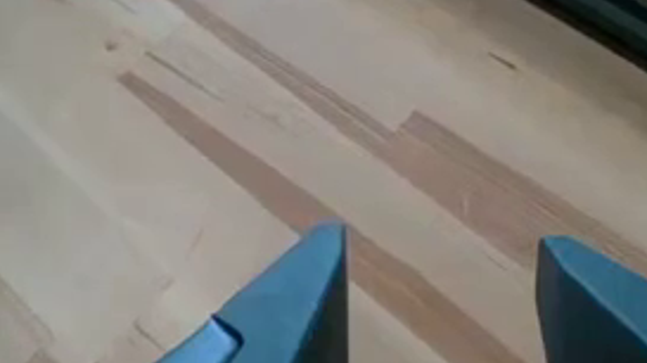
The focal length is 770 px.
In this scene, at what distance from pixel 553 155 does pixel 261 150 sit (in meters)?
0.12

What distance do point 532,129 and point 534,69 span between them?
2.8 centimetres

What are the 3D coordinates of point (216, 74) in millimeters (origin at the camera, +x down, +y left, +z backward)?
(-48, 46, -344)

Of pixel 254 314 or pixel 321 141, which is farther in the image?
pixel 321 141

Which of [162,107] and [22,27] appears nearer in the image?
[162,107]

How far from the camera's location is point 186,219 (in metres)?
0.32

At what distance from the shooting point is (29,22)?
0.38m

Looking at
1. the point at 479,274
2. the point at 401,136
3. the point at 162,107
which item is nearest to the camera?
the point at 479,274

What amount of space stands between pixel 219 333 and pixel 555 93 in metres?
0.26

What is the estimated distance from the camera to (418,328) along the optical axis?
11.20 inches

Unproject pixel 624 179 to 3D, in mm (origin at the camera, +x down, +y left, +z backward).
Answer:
(-1, -116, -289)

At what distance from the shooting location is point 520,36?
32.1cm

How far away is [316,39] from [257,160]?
6.2cm

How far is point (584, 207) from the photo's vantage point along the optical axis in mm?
288

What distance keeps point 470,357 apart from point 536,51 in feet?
0.43

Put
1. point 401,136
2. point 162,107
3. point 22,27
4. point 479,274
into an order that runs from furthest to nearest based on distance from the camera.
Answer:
point 22,27 → point 162,107 → point 401,136 → point 479,274

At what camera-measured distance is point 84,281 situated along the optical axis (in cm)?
31.9

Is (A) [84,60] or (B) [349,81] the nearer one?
(B) [349,81]

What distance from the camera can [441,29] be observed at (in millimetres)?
330

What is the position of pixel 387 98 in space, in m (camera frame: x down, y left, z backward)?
(-0.035, -0.028, -0.322)

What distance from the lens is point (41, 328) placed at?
0.31 meters

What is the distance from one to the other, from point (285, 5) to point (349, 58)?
4.3 centimetres

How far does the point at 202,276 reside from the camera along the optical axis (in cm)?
30.9
